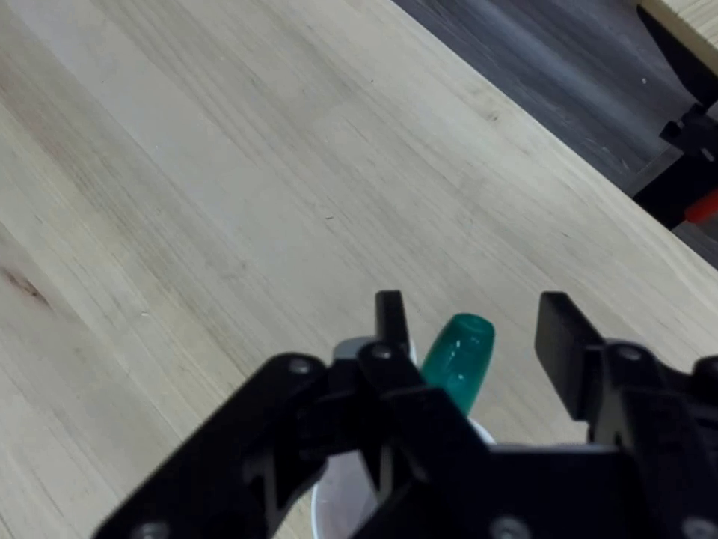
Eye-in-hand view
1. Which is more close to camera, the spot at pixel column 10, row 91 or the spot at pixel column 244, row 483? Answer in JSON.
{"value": "spot at pixel column 244, row 483"}
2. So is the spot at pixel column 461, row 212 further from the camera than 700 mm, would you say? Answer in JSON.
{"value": false}
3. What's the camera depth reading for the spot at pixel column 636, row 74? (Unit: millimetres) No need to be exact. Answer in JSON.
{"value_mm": 1469}
